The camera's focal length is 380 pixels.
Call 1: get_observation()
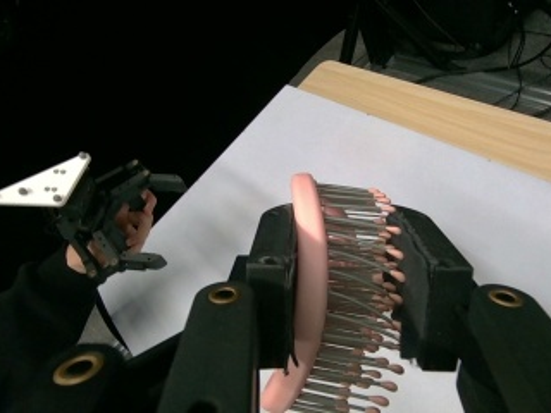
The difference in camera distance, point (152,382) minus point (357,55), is -155 centimeters.
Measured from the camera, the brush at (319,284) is 9 centimeters away.
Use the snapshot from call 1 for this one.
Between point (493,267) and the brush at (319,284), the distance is 38 centimeters.
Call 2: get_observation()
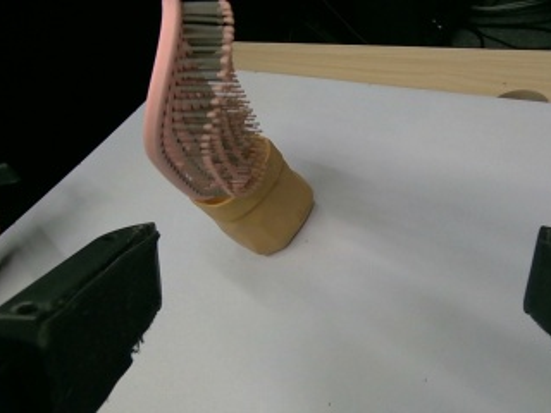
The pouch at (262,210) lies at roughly 29 centimeters from the camera.
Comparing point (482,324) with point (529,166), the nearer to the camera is point (482,324).
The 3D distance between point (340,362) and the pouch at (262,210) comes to 12 centimeters.
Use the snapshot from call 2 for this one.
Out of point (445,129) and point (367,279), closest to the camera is point (367,279).
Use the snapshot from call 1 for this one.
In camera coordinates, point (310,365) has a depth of 9 centimeters.
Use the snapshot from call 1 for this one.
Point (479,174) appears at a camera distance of 45 centimeters.
